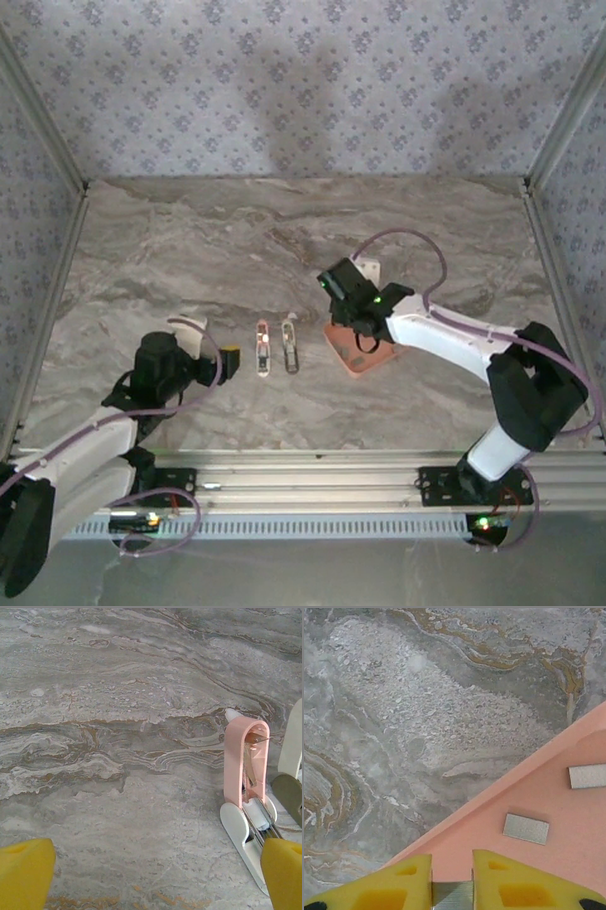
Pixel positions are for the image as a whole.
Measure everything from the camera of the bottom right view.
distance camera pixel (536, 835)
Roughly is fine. 17 centimetres
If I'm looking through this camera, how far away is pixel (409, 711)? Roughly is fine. 19 centimetres
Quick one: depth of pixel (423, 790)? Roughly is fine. 19 centimetres
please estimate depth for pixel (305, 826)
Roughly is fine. 19 centimetres
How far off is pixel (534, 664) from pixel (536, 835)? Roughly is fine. 10 centimetres
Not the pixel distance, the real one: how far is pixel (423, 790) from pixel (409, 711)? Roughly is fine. 5 centimetres
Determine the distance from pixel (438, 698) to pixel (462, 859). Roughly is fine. 10 centimetres
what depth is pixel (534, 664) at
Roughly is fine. 19 centimetres
